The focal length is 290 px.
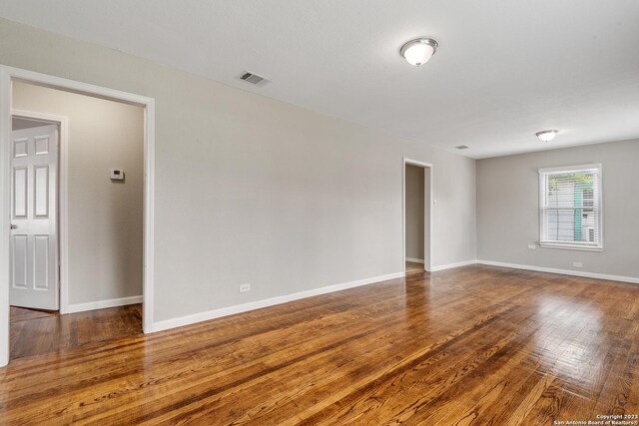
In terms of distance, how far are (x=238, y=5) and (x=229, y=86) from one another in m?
1.41

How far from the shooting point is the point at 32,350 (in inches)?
97.7

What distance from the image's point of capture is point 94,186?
3584mm

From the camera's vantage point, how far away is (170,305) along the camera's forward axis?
9.88 ft

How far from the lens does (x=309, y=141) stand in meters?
4.24

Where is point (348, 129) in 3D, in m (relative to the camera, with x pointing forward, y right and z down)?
(4.77, 0.48, -1.36)

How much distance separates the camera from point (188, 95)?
10.4ft

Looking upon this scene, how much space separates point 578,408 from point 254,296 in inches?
119

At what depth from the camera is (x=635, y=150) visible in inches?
213

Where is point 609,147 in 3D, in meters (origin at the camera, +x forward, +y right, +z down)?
(5.68, 5.60, -1.27)

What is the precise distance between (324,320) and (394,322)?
770 mm

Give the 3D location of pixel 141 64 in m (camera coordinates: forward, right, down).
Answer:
(2.87, -1.74, -1.45)

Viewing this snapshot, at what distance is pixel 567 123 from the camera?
15.1 ft

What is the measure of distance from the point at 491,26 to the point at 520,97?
1.79m

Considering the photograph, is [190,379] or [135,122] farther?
[135,122]

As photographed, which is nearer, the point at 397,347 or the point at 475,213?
the point at 397,347

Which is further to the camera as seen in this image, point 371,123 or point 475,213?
point 475,213

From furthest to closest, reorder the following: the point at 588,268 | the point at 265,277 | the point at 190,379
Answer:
the point at 588,268 → the point at 265,277 → the point at 190,379

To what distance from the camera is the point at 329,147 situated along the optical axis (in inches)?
177

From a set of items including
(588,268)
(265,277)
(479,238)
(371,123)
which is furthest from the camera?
(479,238)

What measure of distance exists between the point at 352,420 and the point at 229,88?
11.3ft

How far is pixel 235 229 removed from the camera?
11.4 ft

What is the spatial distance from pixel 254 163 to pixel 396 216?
3.04 metres
